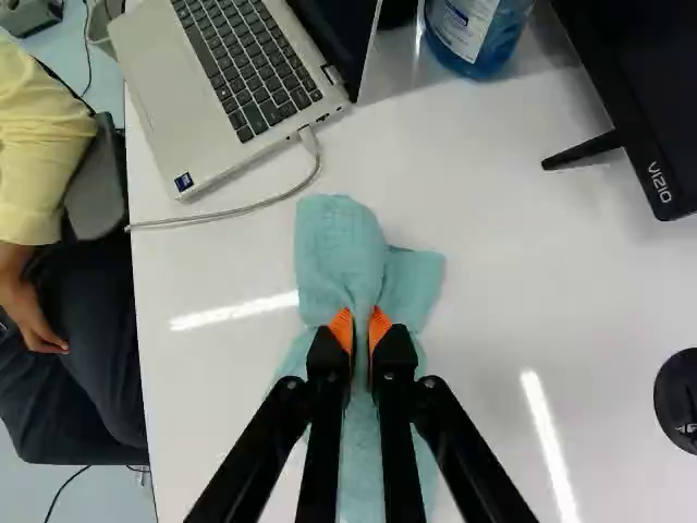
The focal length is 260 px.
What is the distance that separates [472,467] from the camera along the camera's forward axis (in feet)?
0.289

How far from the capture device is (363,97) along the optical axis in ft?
0.951

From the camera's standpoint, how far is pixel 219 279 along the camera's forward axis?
264 mm

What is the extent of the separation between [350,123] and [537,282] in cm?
24.8

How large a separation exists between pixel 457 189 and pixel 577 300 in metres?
0.148

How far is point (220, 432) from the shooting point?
0.237 metres

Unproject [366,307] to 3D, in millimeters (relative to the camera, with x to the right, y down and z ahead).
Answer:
(5, 22, 159)

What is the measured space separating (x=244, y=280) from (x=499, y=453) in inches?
10.91

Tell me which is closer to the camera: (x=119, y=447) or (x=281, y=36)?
(x=281, y=36)

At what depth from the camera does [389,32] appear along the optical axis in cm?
30.3

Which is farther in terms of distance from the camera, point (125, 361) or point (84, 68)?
point (84, 68)

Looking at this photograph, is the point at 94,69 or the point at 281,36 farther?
the point at 94,69

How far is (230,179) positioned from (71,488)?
1652 mm

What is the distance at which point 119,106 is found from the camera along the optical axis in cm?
132.0

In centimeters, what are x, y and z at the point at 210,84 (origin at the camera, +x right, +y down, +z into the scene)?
(-17.1, -21.6, 29.7)

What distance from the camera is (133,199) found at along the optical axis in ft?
0.950

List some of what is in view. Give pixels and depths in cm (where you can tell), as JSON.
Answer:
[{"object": "monitor", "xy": [642, 98], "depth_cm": 18.9}, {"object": "blue bottle", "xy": [475, 32], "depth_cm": 23.5}, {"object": "open laptop", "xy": [234, 76], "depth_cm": 29.5}, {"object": "round black disc", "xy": [677, 397]}, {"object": "towel", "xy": [339, 245]}]

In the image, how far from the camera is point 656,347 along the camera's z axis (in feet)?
0.719
